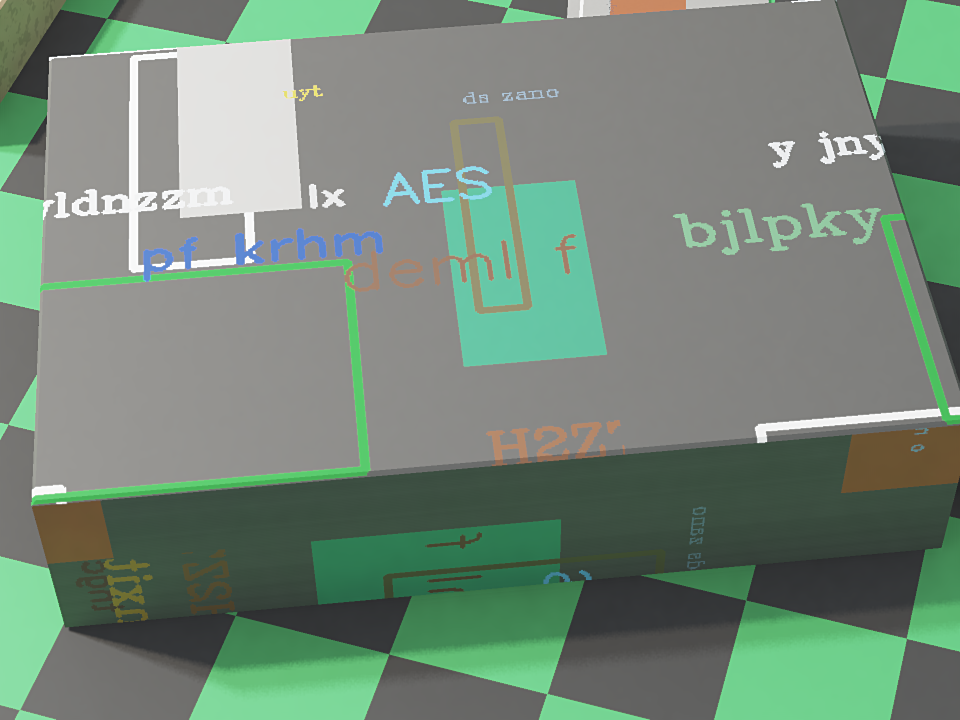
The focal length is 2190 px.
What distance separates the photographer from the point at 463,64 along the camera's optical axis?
51.1 cm

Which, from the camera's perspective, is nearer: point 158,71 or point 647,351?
point 647,351

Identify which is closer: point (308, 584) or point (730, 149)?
point (308, 584)

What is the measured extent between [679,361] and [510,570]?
5.7 centimetres

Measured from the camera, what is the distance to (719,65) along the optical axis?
1.671 feet

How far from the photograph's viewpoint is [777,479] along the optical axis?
447 millimetres

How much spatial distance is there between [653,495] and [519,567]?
0.04 m

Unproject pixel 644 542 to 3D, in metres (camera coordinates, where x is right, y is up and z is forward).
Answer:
(0.035, -0.038, 0.459)

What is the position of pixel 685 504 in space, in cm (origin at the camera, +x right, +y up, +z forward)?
(4.2, -3.0, 45.0)

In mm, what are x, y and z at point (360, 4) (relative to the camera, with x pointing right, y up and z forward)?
(-32, 96, 593)

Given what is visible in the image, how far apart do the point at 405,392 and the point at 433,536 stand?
30 mm

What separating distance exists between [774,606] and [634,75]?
0.13 meters

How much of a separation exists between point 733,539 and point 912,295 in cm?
6.4

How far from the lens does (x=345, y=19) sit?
1.932 ft

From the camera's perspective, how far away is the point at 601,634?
45.9 cm

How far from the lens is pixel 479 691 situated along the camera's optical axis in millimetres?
450

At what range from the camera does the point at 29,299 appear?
523 millimetres

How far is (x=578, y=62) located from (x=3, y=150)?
0.15 meters

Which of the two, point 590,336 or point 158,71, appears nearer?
point 590,336

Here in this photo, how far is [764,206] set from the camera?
47.9 cm

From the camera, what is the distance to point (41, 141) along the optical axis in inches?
22.01
